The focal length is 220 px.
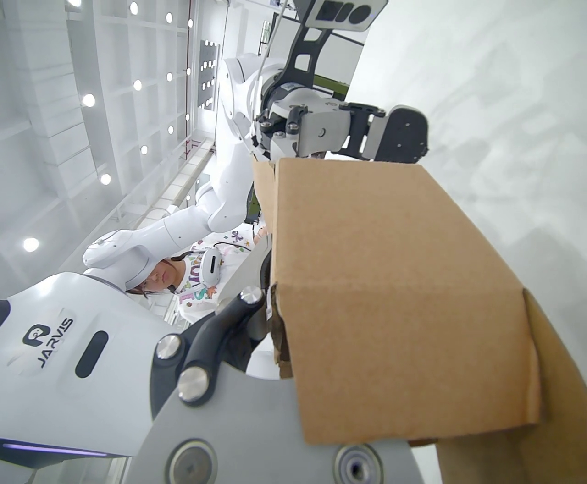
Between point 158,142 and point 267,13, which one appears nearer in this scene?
point 267,13

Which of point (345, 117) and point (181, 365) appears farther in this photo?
point (345, 117)

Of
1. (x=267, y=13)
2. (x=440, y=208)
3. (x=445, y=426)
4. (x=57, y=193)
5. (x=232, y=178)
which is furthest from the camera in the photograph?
(x=267, y=13)

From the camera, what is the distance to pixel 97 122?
405.8 cm

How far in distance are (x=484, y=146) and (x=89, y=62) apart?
19.053ft

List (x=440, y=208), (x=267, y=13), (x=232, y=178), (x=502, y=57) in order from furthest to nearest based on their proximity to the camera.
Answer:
(x=267, y=13)
(x=232, y=178)
(x=502, y=57)
(x=440, y=208)

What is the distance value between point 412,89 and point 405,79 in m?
0.032

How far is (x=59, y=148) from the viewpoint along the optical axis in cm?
353.9

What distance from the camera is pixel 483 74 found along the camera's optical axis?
18.9 cm

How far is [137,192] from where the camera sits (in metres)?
5.378

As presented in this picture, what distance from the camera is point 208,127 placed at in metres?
6.487

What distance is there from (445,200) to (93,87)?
588.6 cm

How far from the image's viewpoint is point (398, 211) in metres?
0.089

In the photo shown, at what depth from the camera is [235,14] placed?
4.909m

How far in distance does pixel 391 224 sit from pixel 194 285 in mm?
923

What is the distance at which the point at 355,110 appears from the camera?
198 mm

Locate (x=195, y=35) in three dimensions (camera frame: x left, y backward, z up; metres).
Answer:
(2.427, -5.448, 5.090)

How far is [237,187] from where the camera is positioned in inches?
18.87

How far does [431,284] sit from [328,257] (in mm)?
32

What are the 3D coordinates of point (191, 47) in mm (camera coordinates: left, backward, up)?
(2587, -5596, 4861)

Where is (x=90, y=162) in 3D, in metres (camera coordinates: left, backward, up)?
(3.954, -4.170, 1.337)

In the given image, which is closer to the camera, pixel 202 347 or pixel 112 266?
pixel 202 347

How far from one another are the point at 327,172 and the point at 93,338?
0.432m
